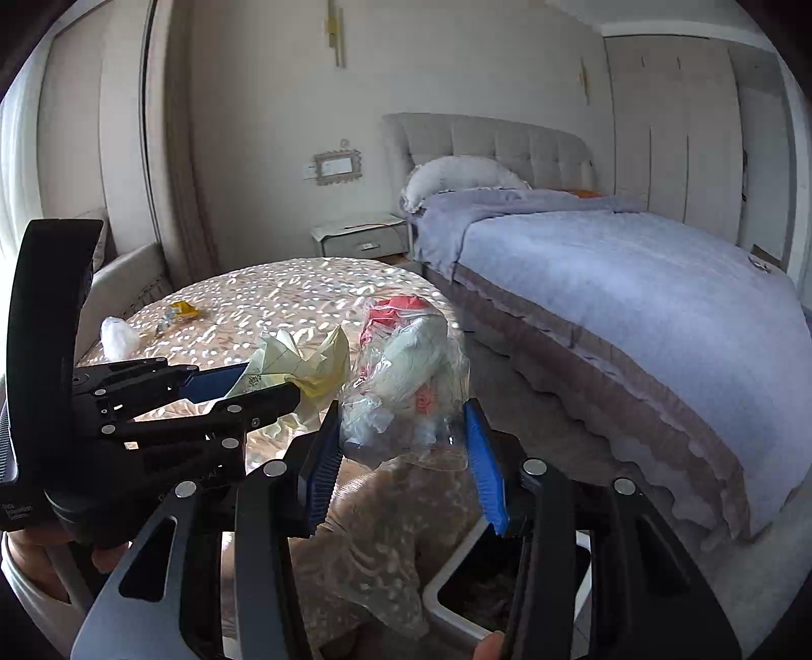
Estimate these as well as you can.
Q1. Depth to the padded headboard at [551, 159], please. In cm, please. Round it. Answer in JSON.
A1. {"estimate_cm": 195}

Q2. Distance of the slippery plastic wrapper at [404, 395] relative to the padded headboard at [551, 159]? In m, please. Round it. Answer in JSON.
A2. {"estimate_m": 2.57}

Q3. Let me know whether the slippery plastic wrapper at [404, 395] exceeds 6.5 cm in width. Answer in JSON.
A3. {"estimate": false}

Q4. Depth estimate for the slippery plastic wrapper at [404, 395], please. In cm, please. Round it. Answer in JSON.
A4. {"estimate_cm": 10}

